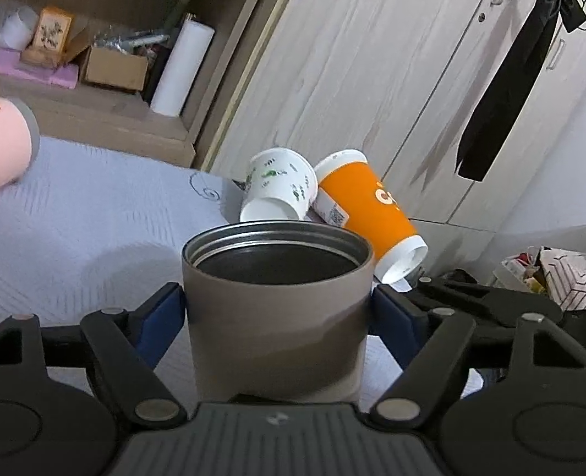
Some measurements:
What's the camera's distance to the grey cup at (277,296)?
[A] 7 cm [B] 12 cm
[B] 12 cm

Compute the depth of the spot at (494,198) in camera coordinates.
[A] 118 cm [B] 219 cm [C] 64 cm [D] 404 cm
[A] 118 cm

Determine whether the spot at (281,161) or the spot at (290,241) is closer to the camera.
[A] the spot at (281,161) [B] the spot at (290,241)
[B] the spot at (290,241)

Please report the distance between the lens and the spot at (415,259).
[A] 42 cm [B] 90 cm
[A] 42 cm

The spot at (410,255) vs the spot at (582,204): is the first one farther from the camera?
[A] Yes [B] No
[B] No

